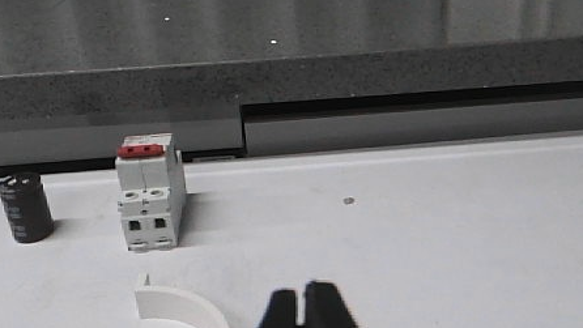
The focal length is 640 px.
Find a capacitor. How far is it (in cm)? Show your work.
Pixel: (22, 191)
Endpoints: (16, 174), (35, 241)
Apparent size = √((35 - 16)² + (241 - 174)²) = 70 px
Real size ≈ 5.3 cm
Depth = focal length · real size / apparent size = 640 · 5.3 / 70 = 48.5 cm
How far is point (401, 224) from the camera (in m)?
0.480
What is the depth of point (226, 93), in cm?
55.1
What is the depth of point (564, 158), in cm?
55.5
